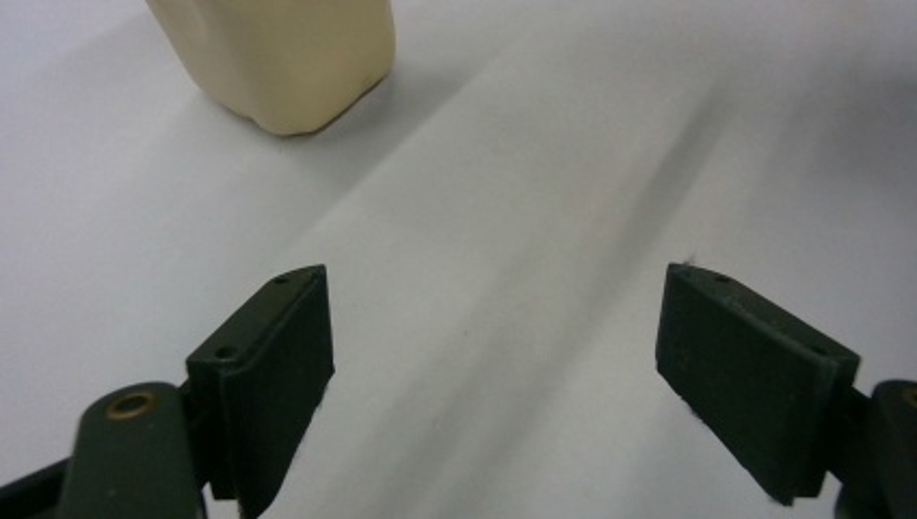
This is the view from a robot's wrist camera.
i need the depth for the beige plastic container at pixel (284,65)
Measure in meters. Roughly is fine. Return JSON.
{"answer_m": 0.18}
